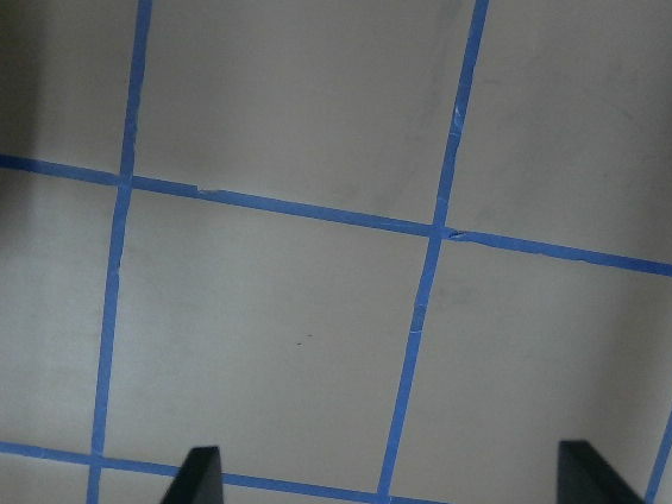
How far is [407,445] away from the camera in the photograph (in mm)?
478

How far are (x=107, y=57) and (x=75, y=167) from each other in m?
0.087

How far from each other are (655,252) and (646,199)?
0.046m

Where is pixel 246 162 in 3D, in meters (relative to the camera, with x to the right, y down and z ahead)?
(-0.070, -0.070, 0.432)

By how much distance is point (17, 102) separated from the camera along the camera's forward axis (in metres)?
0.421

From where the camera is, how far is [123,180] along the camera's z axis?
0.433m

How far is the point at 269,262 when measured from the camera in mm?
447

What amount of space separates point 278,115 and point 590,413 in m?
0.367

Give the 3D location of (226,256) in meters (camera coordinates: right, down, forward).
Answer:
(-0.088, 0.003, 0.445)

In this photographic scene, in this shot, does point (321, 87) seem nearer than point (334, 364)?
Yes

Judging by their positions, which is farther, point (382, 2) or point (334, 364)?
point (334, 364)

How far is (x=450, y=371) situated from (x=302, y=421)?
13.3 cm

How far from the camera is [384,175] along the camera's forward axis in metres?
0.436

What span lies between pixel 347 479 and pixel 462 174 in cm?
28.2

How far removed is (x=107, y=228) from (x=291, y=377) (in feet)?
0.629

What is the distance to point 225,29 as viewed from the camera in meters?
0.414

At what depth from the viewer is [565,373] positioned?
469 mm

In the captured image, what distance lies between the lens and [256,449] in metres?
0.476

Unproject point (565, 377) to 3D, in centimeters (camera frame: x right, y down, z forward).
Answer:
(19.8, 10.8, 46.9)

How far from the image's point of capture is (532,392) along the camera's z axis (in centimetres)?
47.1

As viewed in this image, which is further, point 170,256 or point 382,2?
point 170,256
